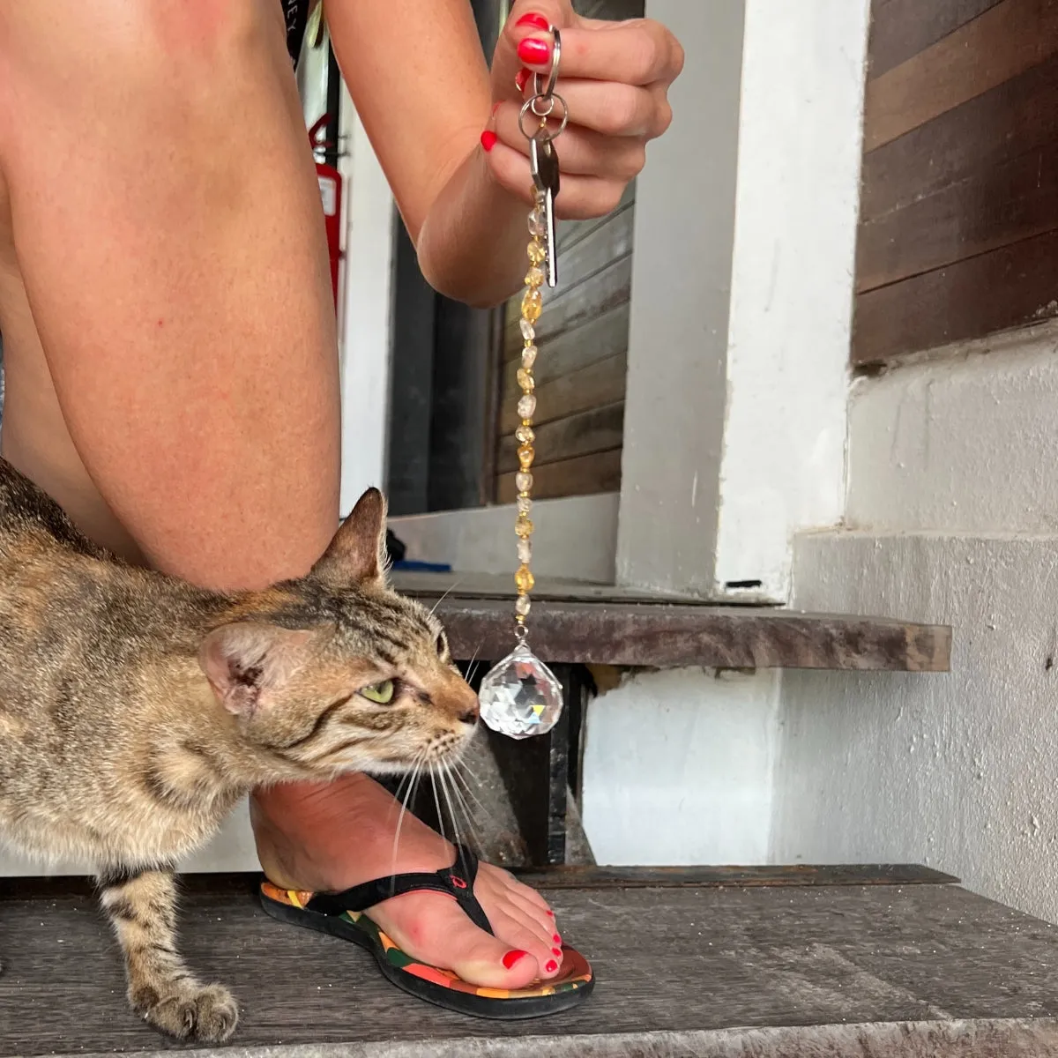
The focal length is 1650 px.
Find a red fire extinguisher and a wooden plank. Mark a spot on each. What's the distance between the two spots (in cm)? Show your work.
Red fire extinguisher: pixel (330, 201), depth ≈ 277.4 cm
Wooden plank: pixel (695, 635), depth ≈ 143.0 cm
Offset in the image plane ≈ 80.1 cm
Depth offset = 277.4 - 143.0 = 134.4 cm
Distance = √(offset in the image plane² + depth offset²) = √(80.1² + 134.4²) = 156.5 cm
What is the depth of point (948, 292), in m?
1.486
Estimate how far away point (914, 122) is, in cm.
156.8
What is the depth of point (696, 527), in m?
1.746
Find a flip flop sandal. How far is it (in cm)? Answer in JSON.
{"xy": [416, 972], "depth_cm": 108.1}
